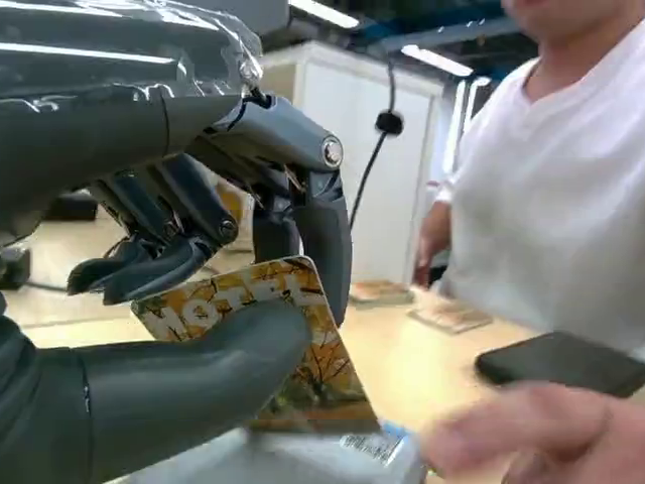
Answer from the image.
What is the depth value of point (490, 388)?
The estimated depth of point (490, 388) from the camera is 330 millimetres.
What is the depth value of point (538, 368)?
The estimated depth of point (538, 368) from the camera is 345 millimetres.
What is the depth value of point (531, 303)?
The estimated depth of point (531, 303) from the camera is 597 millimetres.
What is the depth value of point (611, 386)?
The estimated depth of point (611, 386) from the camera is 332 millimetres.
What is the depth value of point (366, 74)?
The estimated depth of point (366, 74) from the camera is 500 millimetres.
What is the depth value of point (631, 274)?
The estimated depth of point (631, 274) from the camera is 522 millimetres.
